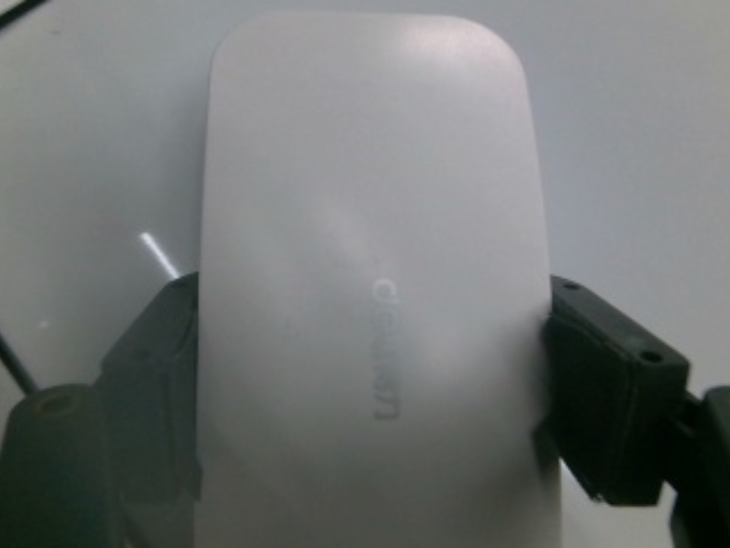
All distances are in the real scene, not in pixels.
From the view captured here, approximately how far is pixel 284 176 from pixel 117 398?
43mm

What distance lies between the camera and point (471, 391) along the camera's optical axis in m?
0.08

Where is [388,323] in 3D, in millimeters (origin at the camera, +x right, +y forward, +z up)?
(4, 80, -8)

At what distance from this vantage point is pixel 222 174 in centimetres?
8.1

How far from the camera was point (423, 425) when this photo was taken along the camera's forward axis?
7.8cm

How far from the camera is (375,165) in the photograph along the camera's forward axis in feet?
0.28

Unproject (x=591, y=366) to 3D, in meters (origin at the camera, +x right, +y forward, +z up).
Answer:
(0.033, 0.076, -0.014)

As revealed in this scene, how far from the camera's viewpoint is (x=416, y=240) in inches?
3.28

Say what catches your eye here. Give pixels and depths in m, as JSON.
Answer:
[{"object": "white eraser", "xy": [372, 297], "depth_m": 0.080}]

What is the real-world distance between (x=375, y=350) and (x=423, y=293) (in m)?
0.01

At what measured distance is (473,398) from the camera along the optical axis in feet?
0.26

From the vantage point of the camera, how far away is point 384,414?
7.7cm

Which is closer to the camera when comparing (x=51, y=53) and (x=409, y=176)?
(x=409, y=176)

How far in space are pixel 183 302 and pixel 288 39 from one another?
0.05 m

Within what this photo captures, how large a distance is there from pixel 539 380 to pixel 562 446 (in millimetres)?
11

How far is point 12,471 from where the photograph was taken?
0.148 feet

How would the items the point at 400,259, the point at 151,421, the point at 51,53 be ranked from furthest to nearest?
the point at 51,53 > the point at 400,259 > the point at 151,421
